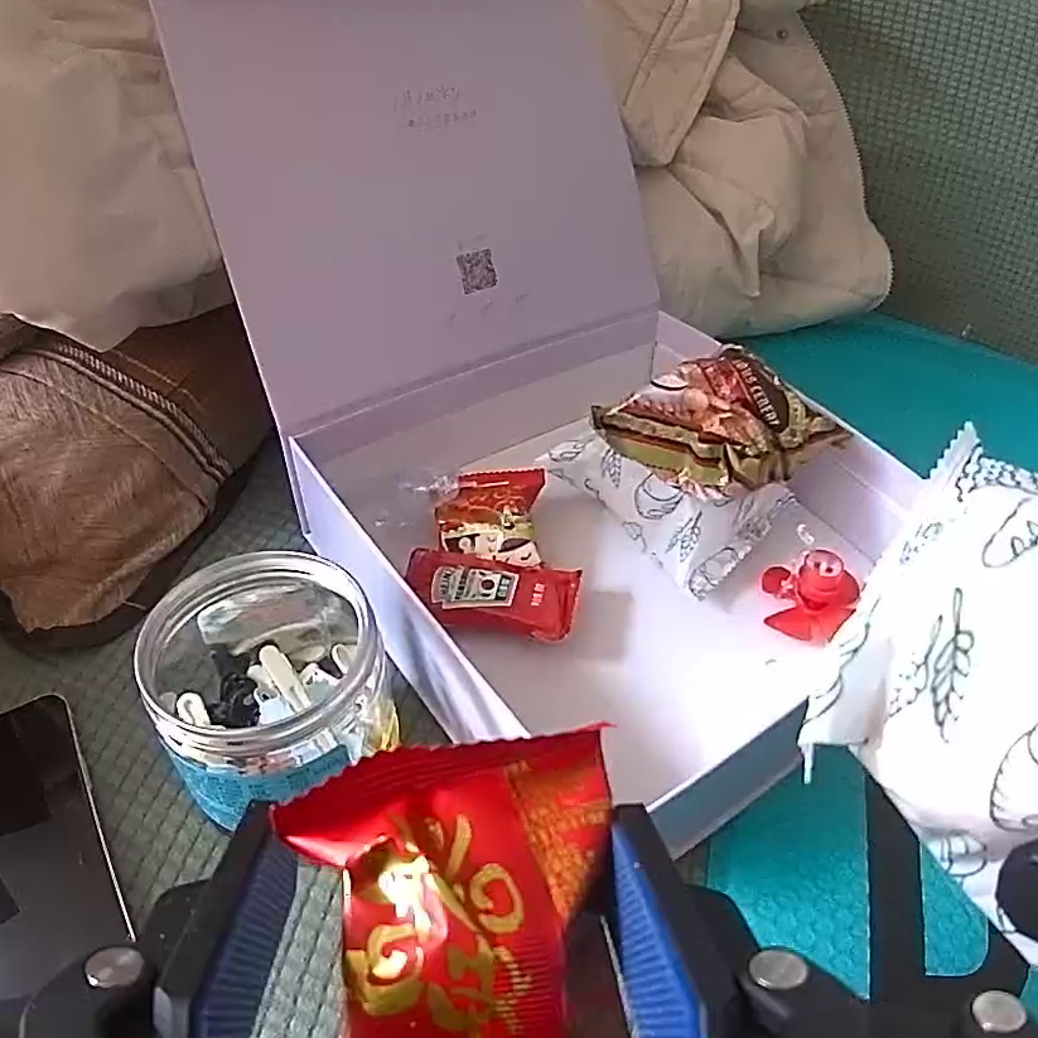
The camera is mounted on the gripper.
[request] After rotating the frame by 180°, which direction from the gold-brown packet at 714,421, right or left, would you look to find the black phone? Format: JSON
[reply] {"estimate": "right"}
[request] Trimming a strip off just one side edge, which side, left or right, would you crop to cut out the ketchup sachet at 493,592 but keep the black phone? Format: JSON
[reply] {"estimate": "right"}
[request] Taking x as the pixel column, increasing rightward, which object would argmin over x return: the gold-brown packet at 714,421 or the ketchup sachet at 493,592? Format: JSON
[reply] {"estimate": "the ketchup sachet"}
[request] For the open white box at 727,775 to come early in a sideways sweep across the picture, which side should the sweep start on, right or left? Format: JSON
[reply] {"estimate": "right"}
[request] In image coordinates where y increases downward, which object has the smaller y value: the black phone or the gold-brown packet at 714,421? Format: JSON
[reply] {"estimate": "the gold-brown packet"}
